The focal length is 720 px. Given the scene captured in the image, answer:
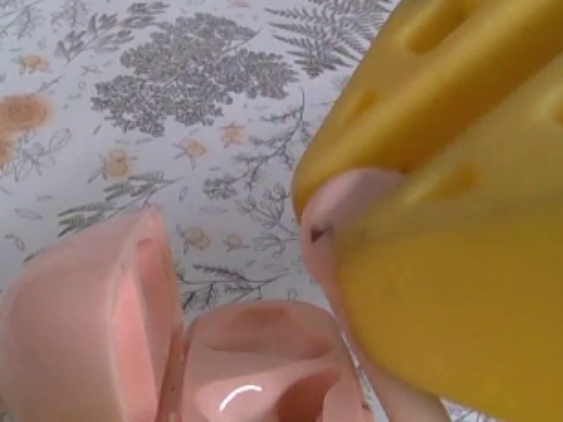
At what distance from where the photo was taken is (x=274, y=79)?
474mm

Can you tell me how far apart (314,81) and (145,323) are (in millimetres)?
420

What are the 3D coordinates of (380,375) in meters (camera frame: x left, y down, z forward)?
(-0.010, 0.016, 0.071)

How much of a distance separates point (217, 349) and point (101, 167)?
309mm

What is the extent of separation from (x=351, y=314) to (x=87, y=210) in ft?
0.991

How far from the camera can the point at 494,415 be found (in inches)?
2.51

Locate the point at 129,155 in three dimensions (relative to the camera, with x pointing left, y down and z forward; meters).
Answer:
(0.083, -0.031, 0.388)

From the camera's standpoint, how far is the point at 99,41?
0.461m

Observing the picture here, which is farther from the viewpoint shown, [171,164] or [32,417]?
[171,164]

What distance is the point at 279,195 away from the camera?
0.392 metres

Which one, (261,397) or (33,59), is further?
(33,59)

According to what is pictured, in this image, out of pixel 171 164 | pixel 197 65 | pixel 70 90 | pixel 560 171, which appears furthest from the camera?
pixel 197 65

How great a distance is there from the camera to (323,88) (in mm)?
479

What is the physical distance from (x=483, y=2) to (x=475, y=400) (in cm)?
4.4

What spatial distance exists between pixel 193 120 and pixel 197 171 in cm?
4.6

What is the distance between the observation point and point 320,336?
8.3 cm

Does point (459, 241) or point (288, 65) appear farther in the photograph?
point (288, 65)

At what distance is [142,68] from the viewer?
0.449 m

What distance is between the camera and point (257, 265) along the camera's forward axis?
1.154 feet

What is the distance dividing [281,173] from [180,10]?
180 mm

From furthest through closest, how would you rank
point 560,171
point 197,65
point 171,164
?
point 197,65 > point 171,164 > point 560,171

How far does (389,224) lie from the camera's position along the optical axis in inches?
2.42

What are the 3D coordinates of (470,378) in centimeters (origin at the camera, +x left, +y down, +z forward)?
(-1.6, 1.5, 6.3)
